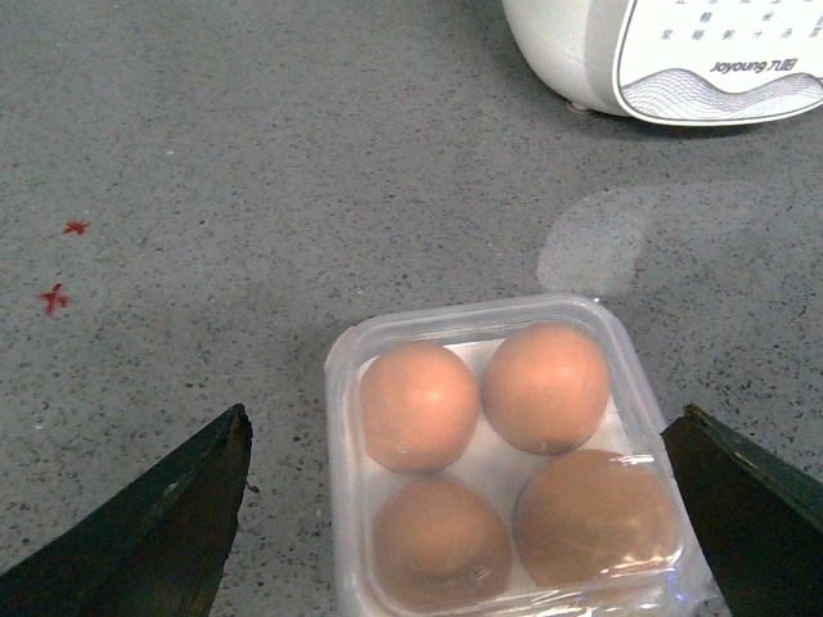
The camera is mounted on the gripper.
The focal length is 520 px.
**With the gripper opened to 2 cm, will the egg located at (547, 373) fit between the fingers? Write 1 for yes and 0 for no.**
0

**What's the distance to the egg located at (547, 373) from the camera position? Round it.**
about 6 in

